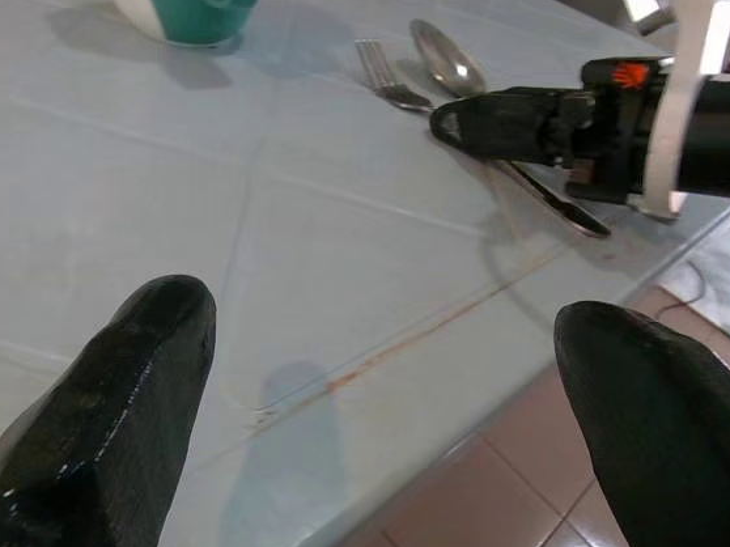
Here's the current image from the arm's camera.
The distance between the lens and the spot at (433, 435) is 146 mm.
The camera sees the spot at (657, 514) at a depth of 72 mm.
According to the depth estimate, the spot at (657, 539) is 72 mm from the camera.
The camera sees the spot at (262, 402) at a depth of 140 mm.
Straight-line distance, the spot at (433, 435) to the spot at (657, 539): 77 mm.
